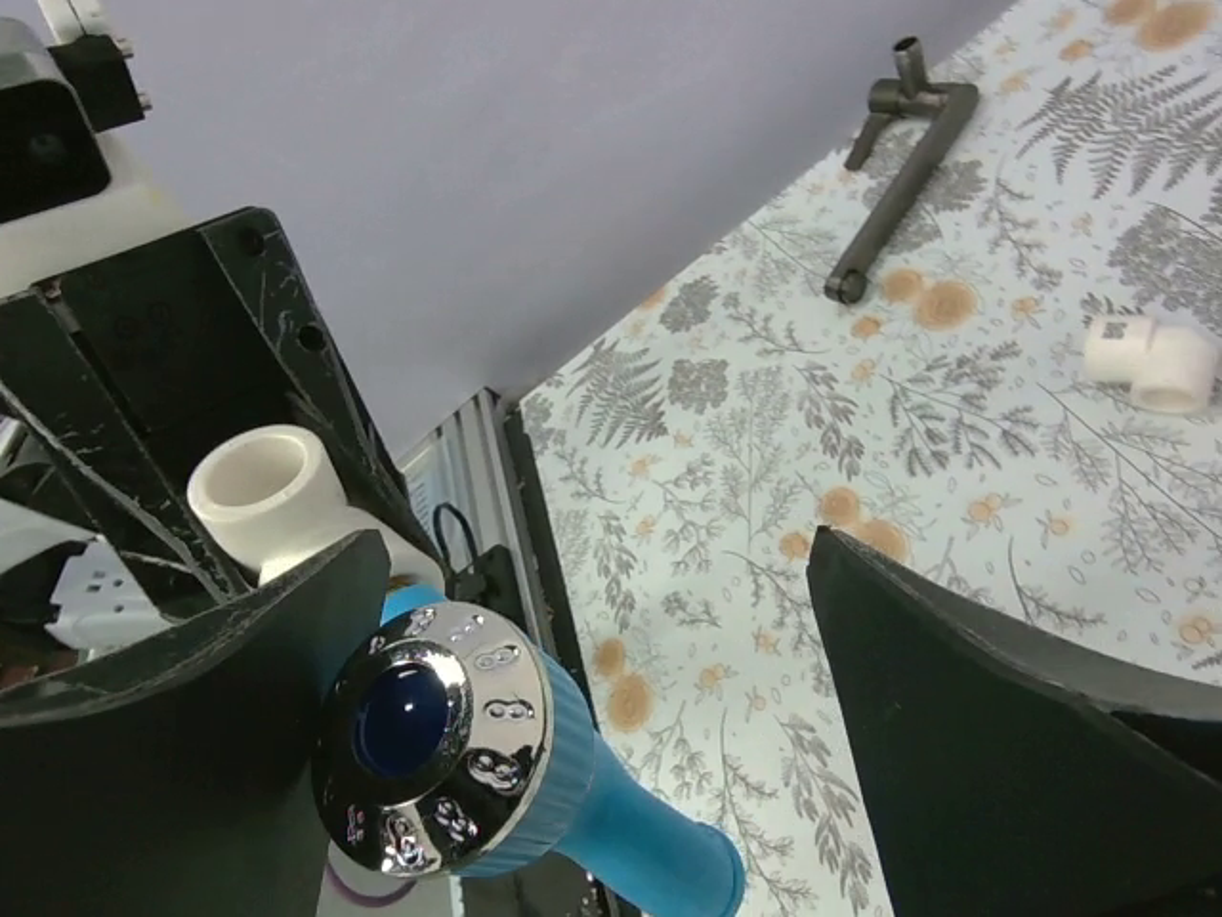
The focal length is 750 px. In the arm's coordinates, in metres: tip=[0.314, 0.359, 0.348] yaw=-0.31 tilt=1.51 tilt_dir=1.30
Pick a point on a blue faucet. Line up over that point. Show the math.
Blue faucet: pixel (552, 782)
Going straight down, the gripper lands at: (983, 802)
Error right in the picture: about 0.001 m
Error up in the picture: about -0.047 m (measured in the arm's xy plane; from this camera angle, the point appears above the landing spot)
Picture right, in the arm's axes = (cos(yaw), sin(yaw)) = (cos(-0.31), sin(-0.31)) = (0.952, -0.305)
Picture up, in the arm's axes = (-sin(yaw), cos(yaw)) = (0.305, 0.952)
Move = error right * picture right + error up * picture up = 0.001 * (0.952, -0.305) + (-0.047) * (0.305, 0.952) = (-0.013, -0.045) m
Goal = tip + move = (0.314, 0.359) + (-0.013, -0.045) = (0.301, 0.314) m
Distance to move = sqrt((-0.013)^2 + (-0.045)^2) = 0.047 m
Lined up before moving (within 0.02 m)? 0.047 >= 0.02, so no
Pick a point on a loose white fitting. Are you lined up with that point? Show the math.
Loose white fitting: pixel (1154, 360)
Going straight down, the gripper lands at: (983, 802)
Error right in the picture: about 0.149 m
Error up in the picture: about 0.188 m
Picture right, in the arm's axes = (cos(yaw), sin(yaw)) = (cos(-0.31), sin(-0.31)) = (0.952, -0.305)
Picture up, in the arm's axes = (-sin(yaw), cos(yaw)) = (0.305, 0.952)
Move = error right * picture right + error up * picture up = 0.149 * (0.952, -0.305) + 0.188 * (0.305, 0.952) = (0.199, 0.134) m
Goal = tip + move = (0.314, 0.359) + (0.199, 0.134) = (0.513, 0.493) m
Distance to move = sqrt(0.199^2 + 0.134^2) = 0.240 m
Lined up (within 0.02 m)? 0.240 >= 0.02, so no
